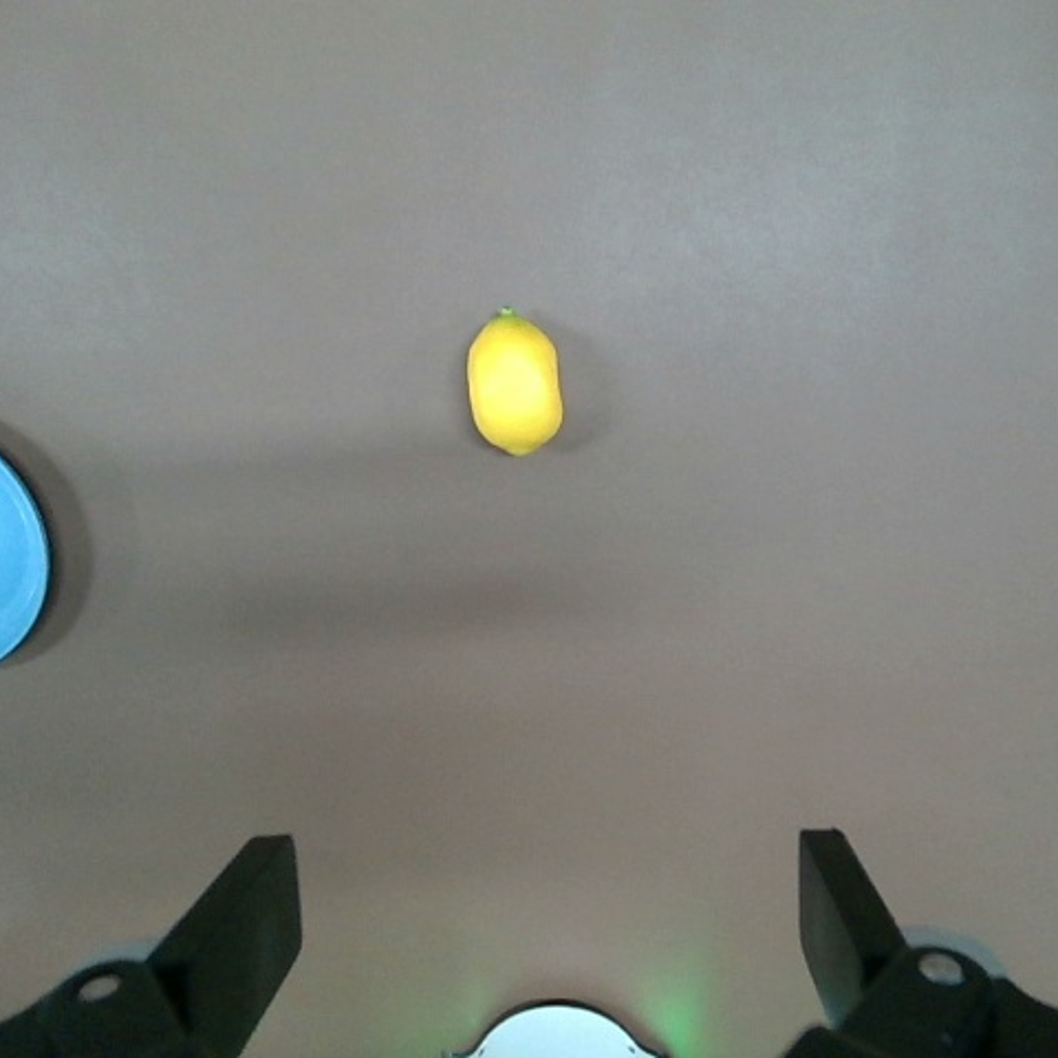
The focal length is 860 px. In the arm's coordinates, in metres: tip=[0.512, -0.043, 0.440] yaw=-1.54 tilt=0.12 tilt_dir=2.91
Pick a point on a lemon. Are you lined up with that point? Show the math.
Lemon: at (516, 397)
Spot straight below the gripper: (605, 470)
Gap right in the image ≈ -0.050 m
Gap up in the image ≈ 0.056 m
Image right, in the arm's axes = (cos(yaw), sin(yaw)) = (cos(-1.54), sin(-1.54)) = (0.031, -1.000)
Image up, in the arm's axes = (-sin(yaw), cos(yaw)) = (1.000, 0.031)
Move = gap right × image right + gap up × image up = -0.050 × (0.031, -1.000) + 0.056 × (1.000, 0.031) = (0.054, 0.052) m
Goal = tip + move = (0.512, -0.043) + (0.054, 0.052) = (0.566, 0.009) m
Distance to move = √(0.054² + 0.052²) = 0.075 m
Lined up (within 0.02 m)? 0.075 ≥ 0.02, so no
